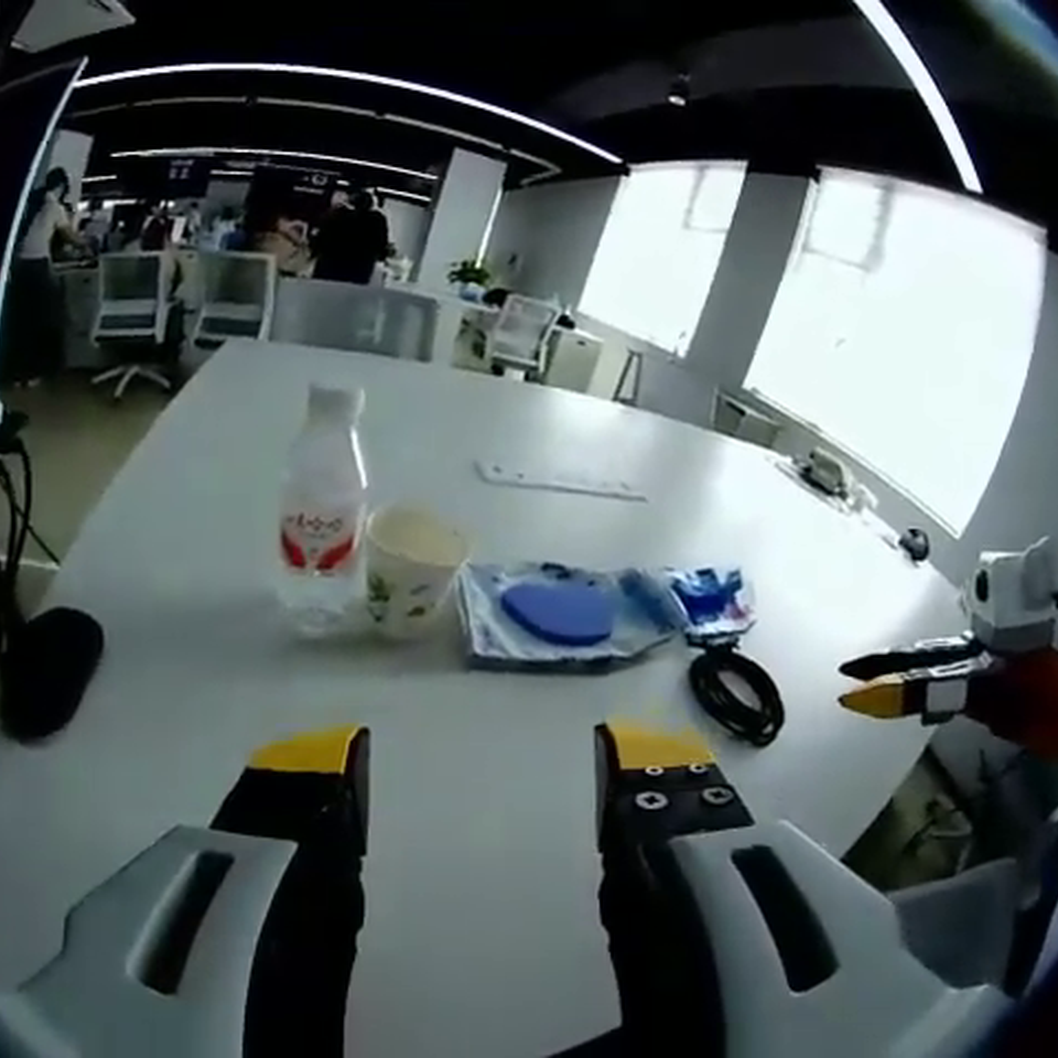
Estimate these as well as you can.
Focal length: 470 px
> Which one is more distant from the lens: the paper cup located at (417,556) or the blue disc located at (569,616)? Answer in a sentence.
Of the paper cup located at (417,556) and the blue disc located at (569,616), the one farther from the camera is the blue disc.
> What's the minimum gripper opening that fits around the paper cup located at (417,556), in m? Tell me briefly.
The paper cup located at (417,556) is roughly 0.058 m across.
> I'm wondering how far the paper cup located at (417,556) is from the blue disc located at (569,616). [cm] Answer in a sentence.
The actual distance between the blue disc located at (569,616) and the paper cup located at (417,556) is close to 15.0 cm.
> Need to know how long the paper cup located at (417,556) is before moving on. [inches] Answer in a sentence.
The true length of the paper cup located at (417,556), not its pixel size, is 3.5 in.
